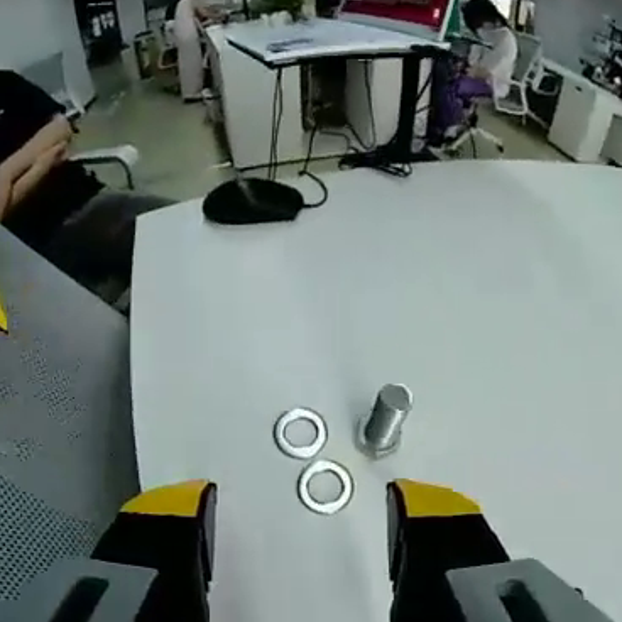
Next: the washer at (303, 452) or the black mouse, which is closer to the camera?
washer
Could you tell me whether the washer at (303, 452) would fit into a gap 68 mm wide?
yes
